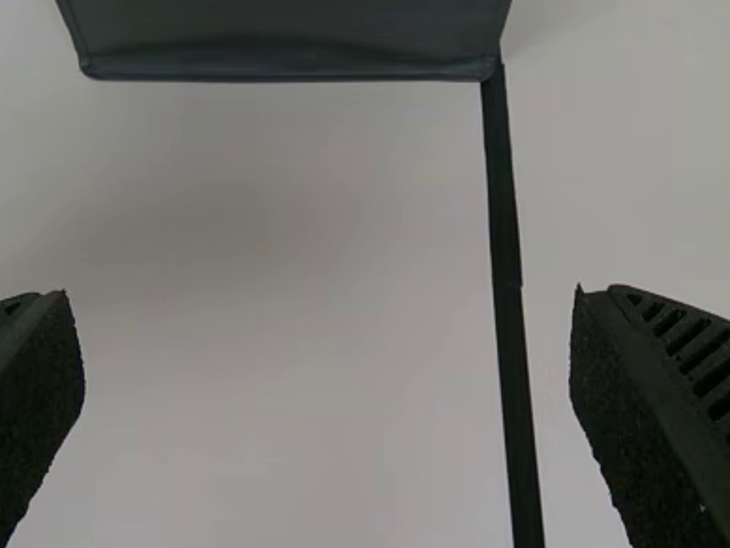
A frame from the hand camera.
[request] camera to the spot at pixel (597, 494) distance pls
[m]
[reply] Roughly 0.418 metres from the viewpoint.
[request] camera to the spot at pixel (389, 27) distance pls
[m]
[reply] The spot at pixel (389, 27) sits about 0.483 metres away.
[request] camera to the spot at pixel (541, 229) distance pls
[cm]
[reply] 48.6 centimetres from the camera.
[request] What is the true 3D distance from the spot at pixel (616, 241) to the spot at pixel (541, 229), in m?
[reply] My estimate is 0.050 metres.
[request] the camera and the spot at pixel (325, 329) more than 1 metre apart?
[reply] nope
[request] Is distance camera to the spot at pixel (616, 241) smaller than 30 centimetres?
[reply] nope
